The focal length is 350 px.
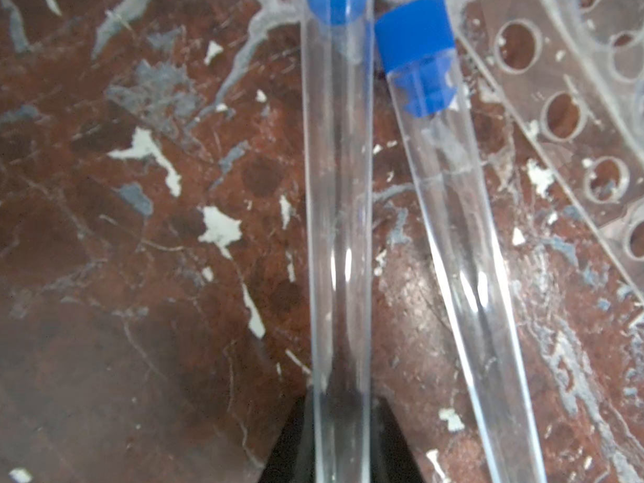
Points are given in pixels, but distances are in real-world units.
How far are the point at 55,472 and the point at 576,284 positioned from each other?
0.489ft

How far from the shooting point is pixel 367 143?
8.2 centimetres

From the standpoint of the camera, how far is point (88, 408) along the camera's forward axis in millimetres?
99

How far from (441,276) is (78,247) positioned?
3.57 inches

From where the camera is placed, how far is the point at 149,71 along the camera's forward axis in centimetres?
8.0

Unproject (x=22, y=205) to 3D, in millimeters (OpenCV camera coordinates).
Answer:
(-70, -8, 86)

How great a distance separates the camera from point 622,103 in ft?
0.270

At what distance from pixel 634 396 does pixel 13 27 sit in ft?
0.604

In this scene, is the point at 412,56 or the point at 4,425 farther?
the point at 4,425

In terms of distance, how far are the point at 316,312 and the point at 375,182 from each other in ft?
0.112

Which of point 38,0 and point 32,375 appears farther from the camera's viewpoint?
point 32,375

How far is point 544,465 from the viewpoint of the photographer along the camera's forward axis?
0.354 ft

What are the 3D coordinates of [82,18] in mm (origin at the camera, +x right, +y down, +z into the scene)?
(-52, -46, 77)

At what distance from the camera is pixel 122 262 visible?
0.295ft

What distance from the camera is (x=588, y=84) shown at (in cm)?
8.1

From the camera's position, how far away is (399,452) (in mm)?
74

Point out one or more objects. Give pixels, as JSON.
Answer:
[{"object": "flat tube", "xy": [338, 201]}]
